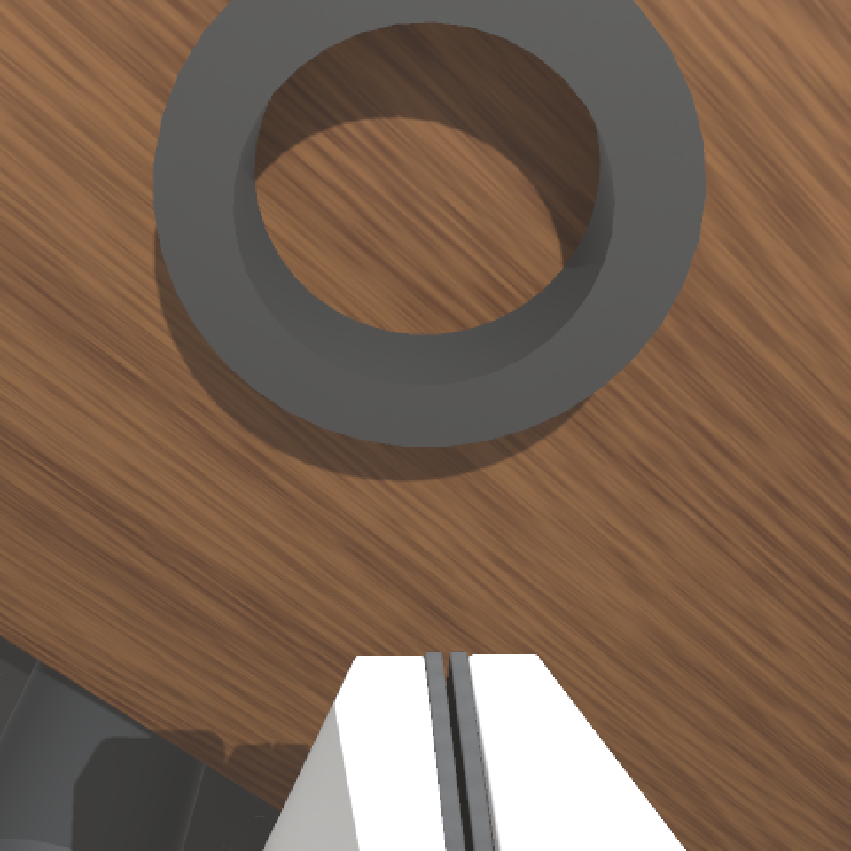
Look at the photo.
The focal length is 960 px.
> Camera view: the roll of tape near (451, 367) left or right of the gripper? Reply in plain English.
To bring the tool in line with the roll of tape near (451, 367), nudge it right.
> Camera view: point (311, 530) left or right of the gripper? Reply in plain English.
To bring the tool in line with point (311, 530), nudge it left.
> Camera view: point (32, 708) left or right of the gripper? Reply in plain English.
To bring the tool in line with point (32, 708), nudge it left.
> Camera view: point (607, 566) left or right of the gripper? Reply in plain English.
To bring the tool in line with point (607, 566), nudge it right.
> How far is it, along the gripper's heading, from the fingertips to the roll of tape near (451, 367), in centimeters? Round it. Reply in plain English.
For the fingertips to be even with the roll of tape near (451, 367), the arm must advance 12 cm.
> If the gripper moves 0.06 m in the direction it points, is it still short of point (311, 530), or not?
yes
